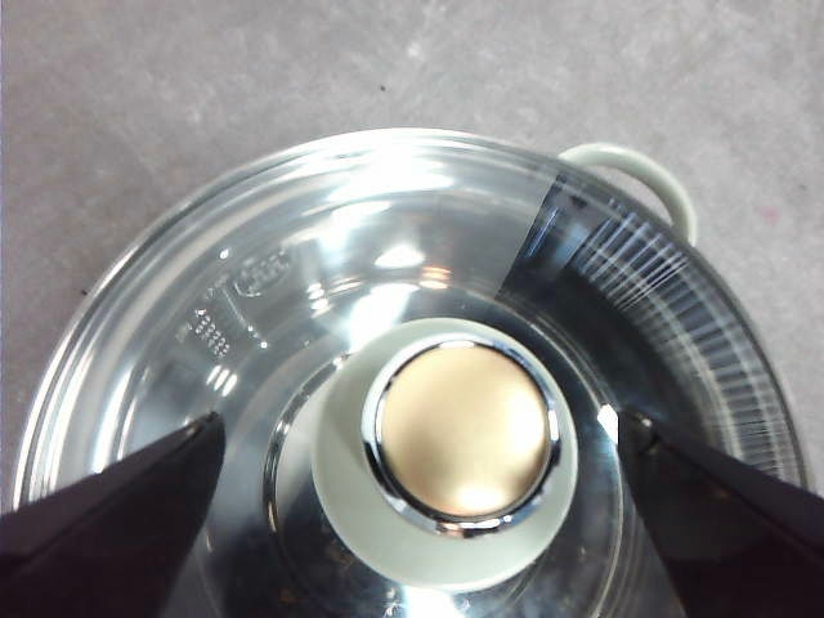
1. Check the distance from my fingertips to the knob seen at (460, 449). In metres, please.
Distance is 0.010 m.
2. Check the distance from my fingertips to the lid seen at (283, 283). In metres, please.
Distance is 0.117 m.
